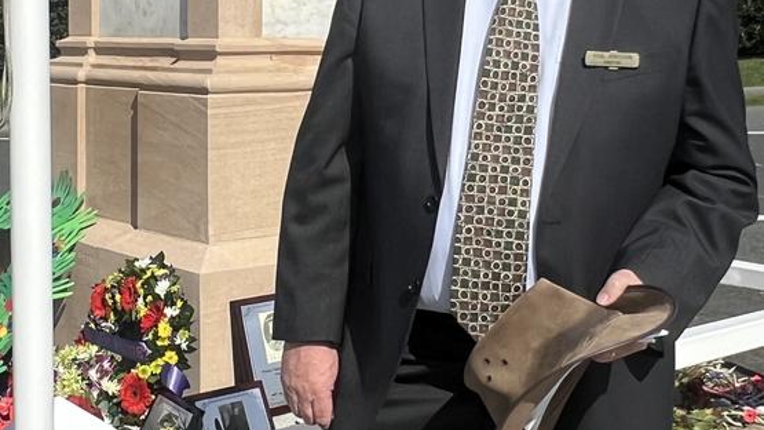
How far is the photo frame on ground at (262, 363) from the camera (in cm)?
353.7
